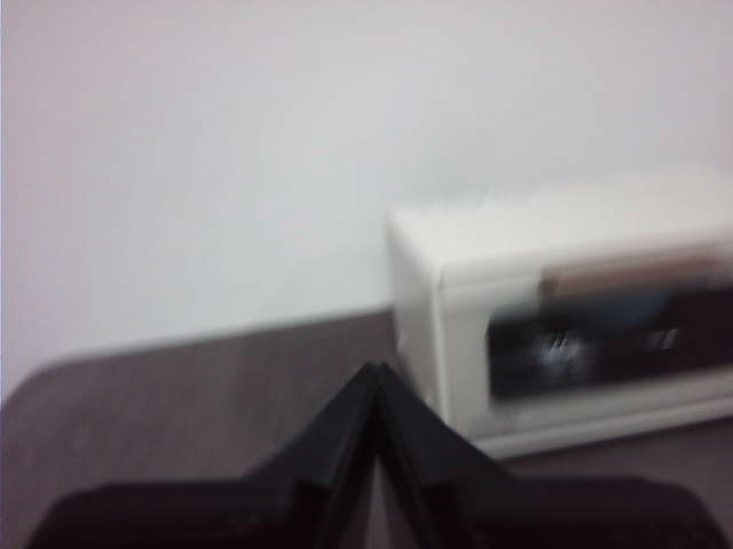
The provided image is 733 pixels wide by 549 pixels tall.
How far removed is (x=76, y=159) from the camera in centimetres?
64.9

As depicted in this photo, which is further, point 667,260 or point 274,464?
point 667,260

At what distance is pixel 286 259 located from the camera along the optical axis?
734 millimetres

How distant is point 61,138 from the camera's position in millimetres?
638

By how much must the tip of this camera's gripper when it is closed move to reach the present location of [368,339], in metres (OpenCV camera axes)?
(-0.010, 0.056, 0.574)

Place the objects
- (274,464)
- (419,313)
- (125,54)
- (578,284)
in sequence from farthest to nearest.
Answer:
(125,54)
(419,313)
(578,284)
(274,464)

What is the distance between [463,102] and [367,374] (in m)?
0.635

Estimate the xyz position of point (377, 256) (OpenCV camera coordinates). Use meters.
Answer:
(0.003, -0.027, 0.754)

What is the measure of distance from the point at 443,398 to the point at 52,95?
579 millimetres

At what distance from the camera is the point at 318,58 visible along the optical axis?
0.650 meters

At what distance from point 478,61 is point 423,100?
0.086 metres

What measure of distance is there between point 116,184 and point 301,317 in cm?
30.3

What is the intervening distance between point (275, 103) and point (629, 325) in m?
0.484

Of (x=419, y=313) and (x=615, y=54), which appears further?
(x=615, y=54)

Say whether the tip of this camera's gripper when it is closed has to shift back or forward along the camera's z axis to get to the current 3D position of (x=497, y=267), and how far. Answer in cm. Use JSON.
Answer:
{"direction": "forward", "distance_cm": 25.3}

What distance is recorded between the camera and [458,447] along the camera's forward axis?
0.088 metres

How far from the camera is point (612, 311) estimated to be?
412 mm

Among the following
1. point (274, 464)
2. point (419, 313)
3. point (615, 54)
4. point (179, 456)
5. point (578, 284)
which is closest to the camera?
point (274, 464)

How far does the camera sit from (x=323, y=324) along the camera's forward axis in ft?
2.480

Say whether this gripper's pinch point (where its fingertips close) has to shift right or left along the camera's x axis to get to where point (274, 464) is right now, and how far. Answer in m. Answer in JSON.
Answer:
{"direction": "left", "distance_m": 0.017}

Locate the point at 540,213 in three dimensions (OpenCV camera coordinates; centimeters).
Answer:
(15.4, -5.8, 48.5)

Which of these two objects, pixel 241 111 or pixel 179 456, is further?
pixel 241 111

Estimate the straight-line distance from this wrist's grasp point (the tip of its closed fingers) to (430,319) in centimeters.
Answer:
27.6

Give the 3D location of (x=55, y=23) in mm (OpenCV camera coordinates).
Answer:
(-368, -291, 599)

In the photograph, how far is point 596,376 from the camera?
1.421 ft

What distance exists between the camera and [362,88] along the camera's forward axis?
66.9cm

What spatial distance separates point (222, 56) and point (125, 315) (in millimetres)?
372
